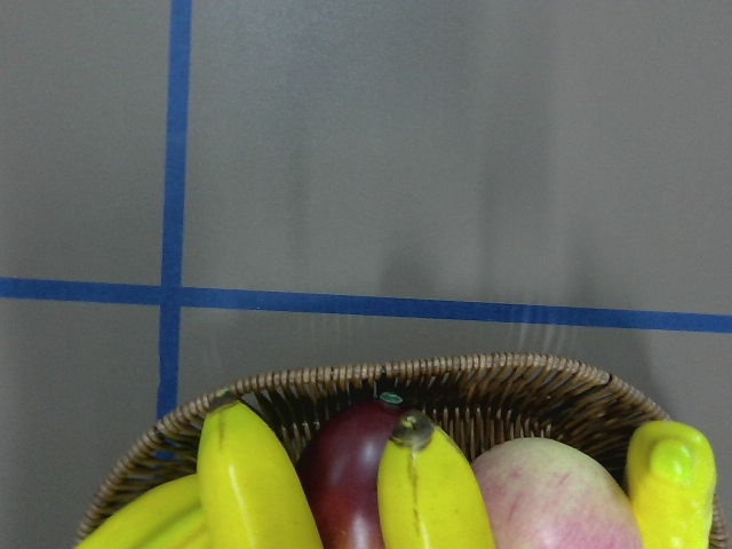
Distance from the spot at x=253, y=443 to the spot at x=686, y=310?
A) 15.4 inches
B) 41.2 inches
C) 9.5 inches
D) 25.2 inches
C) 9.5 inches
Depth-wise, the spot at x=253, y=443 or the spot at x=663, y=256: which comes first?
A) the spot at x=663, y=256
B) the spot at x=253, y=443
B) the spot at x=253, y=443
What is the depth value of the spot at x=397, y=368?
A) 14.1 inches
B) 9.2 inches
B) 9.2 inches
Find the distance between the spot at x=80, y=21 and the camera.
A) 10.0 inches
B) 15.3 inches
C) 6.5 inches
A) 10.0 inches
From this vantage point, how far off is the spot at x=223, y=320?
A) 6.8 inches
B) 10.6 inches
B) 10.6 inches
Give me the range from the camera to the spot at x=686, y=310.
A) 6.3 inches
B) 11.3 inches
B) 11.3 inches
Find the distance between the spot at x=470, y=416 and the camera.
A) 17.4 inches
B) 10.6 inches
B) 10.6 inches
